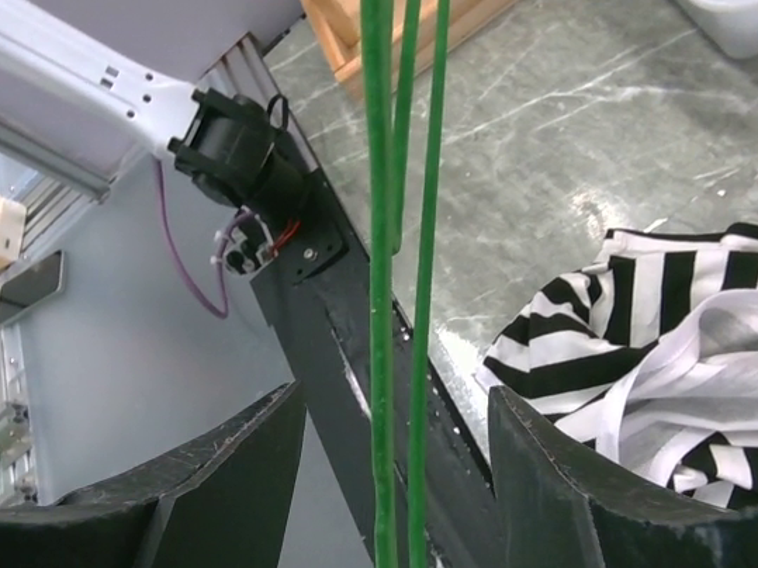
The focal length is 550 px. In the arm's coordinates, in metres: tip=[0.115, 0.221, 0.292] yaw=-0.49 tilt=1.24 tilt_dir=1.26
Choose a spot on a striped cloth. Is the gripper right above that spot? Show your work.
Striped cloth: at (691, 356)
Spot straight below the gripper: (596, 465)
Error right in the image ≈ 0.072 m
Error up in the image ≈ 0.048 m
Image right, in the arm's axes = (cos(yaw), sin(yaw)) = (cos(-0.49), sin(-0.49)) = (0.882, -0.471)
Image up, in the arm's axes = (-sin(yaw), cos(yaw)) = (0.471, 0.882)
Move = error right × image right + error up × image up = 0.072 × (0.882, -0.471) + 0.048 × (0.471, 0.882) = (0.086, 0.008) m
Target = tip + move = (0.115, 0.221) + (0.086, 0.008) = (0.201, 0.229) m
Length of the move = √(0.086² + 0.008²) = 0.086 m
Lined up (within 0.02 m)? 0.086 ≥ 0.02, so no
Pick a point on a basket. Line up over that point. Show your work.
Basket: at (744, 20)
Spot straight below the gripper: (596, 465)
Error right in the image ≈ 0.135 m
Error up in the image ≈ 0.275 m
Image right, in the arm's axes = (cos(yaw), sin(yaw)) = (cos(-0.49), sin(-0.49)) = (0.882, -0.471)
Image up, in the arm's axes = (-sin(yaw), cos(yaw)) = (0.471, 0.882)
Move = error right × image right + error up × image up = 0.135 × (0.882, -0.471) + 0.275 × (0.471, 0.882) = (0.249, 0.179) m
Target = tip + move = (0.115, 0.221) + (0.249, 0.179) = (0.364, 0.400) m
Length of the move = √(0.249² + 0.179²) = 0.307 m
Lined up before moving (within 0.02 m)? 0.307 ≥ 0.02, so no
